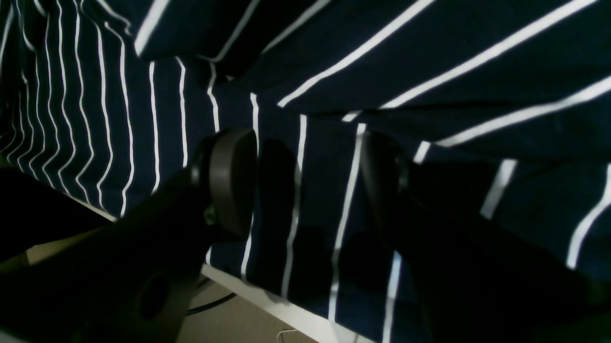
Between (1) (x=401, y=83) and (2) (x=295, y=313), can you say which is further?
(2) (x=295, y=313)

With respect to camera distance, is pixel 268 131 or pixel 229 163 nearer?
pixel 229 163

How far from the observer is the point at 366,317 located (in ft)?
0.369

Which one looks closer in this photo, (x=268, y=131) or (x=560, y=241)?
(x=560, y=241)

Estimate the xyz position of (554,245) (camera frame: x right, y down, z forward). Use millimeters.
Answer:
(77, 23, 80)

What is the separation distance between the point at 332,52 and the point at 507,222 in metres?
0.083

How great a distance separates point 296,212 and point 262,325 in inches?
49.87

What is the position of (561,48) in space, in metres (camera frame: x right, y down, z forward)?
(0.069, -0.034, 0.070)

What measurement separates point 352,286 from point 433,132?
7.2cm

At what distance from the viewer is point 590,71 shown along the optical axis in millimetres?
69

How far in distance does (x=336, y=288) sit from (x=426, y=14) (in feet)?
0.368

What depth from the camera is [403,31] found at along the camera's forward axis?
85 mm

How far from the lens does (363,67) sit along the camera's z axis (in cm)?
9.3

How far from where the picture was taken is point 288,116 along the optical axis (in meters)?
0.111

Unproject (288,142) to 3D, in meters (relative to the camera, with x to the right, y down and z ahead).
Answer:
(-0.008, -0.013, 0.113)

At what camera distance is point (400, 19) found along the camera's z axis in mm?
86

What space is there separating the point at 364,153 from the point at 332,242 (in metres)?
0.043

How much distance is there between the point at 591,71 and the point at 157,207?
0.121 m

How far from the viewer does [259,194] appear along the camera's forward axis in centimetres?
12.5

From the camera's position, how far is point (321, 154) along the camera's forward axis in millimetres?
108

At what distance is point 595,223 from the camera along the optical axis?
73 mm
